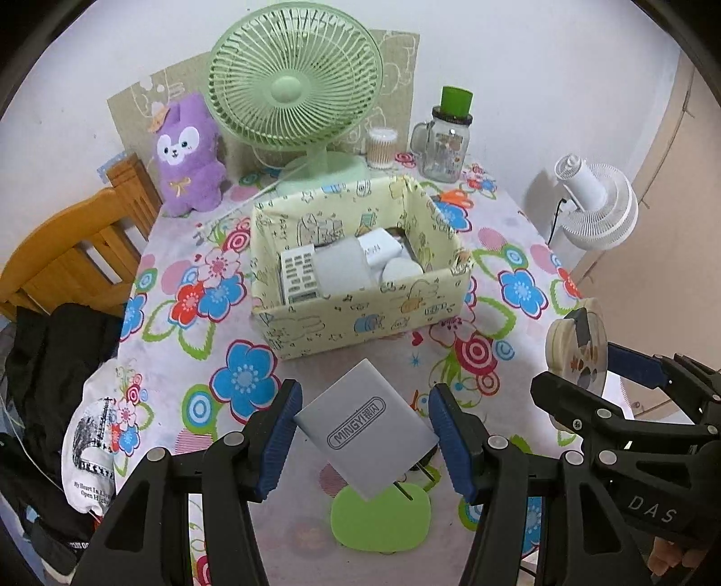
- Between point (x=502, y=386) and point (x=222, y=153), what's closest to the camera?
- point (x=502, y=386)
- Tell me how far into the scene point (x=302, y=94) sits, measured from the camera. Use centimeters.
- around 22.6 cm
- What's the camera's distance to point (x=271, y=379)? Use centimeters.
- around 27.6 cm
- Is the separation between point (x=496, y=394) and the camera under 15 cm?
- nope
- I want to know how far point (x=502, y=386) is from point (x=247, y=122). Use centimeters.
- around 42.9 cm
